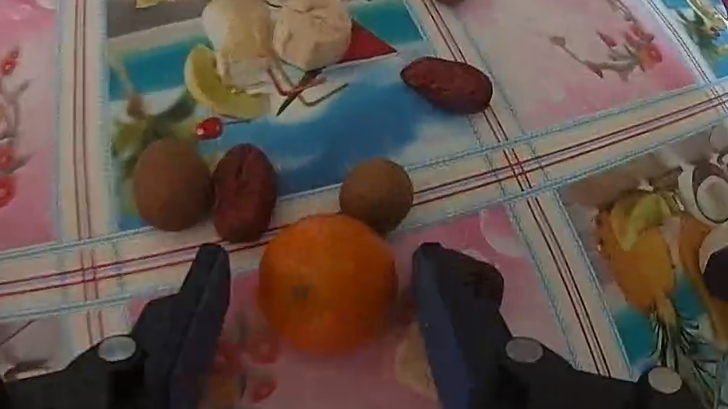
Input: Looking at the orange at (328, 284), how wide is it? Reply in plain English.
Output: The physical width of the orange at (328, 284) comes out to 0.034m.
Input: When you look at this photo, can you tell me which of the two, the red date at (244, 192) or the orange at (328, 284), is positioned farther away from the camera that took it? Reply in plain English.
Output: Of the pair the red date at (244, 192) and the orange at (328, 284), the one farther out is the red date.
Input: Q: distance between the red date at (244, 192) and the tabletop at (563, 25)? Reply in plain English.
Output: A straight line from the red date at (244, 192) to the tabletop at (563, 25) would be 0.161m long.
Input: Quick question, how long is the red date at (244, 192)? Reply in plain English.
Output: The longest side of the red date at (244, 192) is approximately 0.028m.
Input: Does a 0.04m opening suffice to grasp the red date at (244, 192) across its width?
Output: yes
